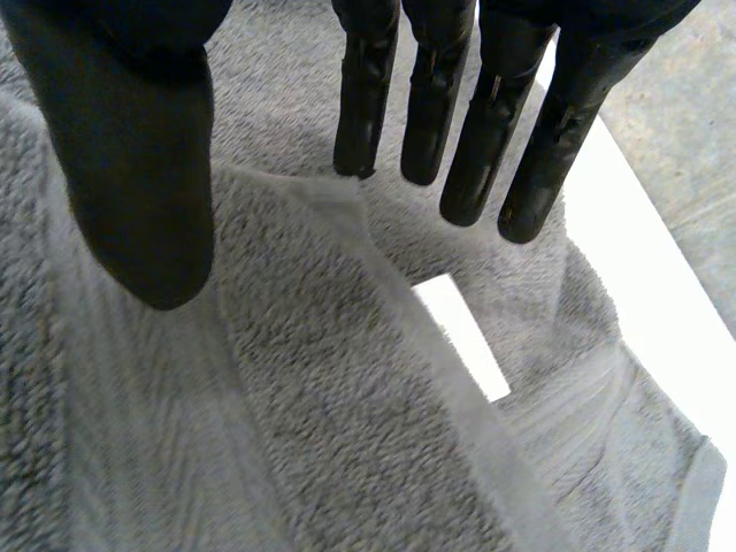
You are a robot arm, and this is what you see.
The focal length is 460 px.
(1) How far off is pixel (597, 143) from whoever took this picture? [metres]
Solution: Approximately 0.522 metres
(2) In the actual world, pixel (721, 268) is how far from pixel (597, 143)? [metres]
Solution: Approximately 0.187 metres
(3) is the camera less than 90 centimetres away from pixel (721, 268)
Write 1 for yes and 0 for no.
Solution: 1
